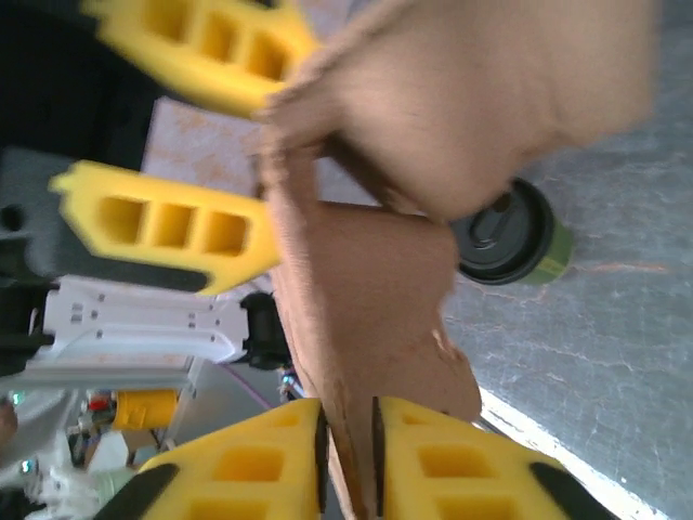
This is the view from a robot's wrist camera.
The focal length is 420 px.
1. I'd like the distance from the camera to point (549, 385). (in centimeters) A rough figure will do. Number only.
39
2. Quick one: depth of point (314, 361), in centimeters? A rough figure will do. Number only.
8
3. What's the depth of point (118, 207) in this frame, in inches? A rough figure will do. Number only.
4
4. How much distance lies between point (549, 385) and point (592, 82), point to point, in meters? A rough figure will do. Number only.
0.36
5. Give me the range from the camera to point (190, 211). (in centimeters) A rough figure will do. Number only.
10
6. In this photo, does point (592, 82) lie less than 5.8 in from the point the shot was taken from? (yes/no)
Yes.
